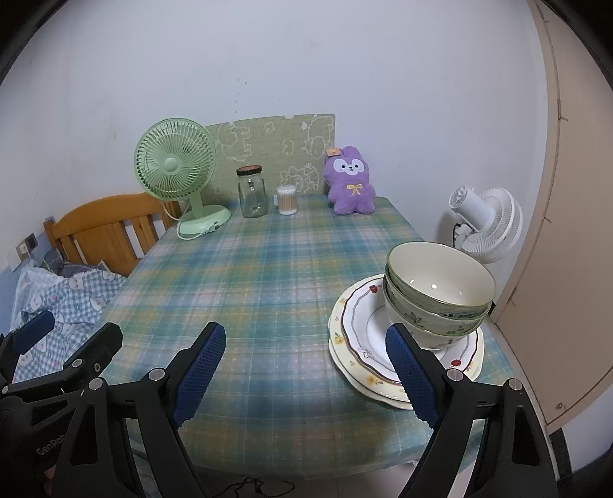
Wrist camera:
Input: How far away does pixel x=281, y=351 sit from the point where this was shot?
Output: Close to 294 mm.
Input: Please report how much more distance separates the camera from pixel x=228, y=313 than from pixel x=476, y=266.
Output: Just about 132 mm.
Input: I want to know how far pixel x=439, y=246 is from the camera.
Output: 259 mm from the camera.
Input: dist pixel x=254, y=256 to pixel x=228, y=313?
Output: Looks like 165 mm.
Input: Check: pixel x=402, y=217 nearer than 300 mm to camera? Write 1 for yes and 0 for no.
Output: 0
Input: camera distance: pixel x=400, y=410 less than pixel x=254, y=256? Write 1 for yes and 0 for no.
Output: 1
